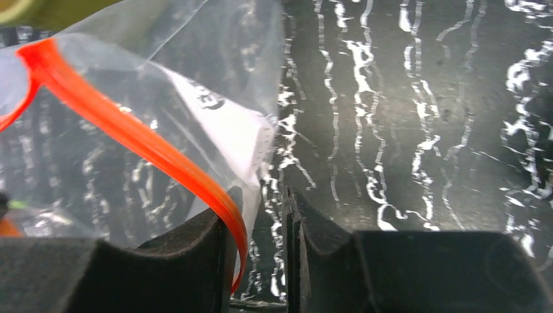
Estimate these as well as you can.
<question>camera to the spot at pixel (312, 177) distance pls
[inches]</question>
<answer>about 14 in</answer>
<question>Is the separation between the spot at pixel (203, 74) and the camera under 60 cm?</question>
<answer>yes</answer>
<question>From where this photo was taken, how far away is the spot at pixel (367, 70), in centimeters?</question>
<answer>about 33 cm</answer>
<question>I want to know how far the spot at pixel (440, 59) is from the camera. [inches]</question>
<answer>about 12 in</answer>
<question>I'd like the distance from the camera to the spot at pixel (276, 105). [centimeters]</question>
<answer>about 37 cm</answer>
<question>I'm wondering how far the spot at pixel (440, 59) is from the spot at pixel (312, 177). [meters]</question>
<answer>about 0.19 m</answer>
